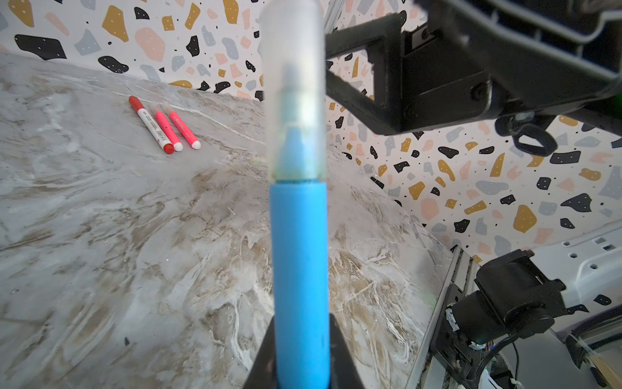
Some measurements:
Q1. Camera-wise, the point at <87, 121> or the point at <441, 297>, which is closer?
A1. point at <87, 121>

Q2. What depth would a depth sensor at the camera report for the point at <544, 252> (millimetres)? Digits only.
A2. 298

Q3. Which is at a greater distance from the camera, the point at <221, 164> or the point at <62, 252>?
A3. point at <221, 164>

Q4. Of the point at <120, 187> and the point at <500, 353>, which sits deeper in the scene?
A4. point at <500, 353>

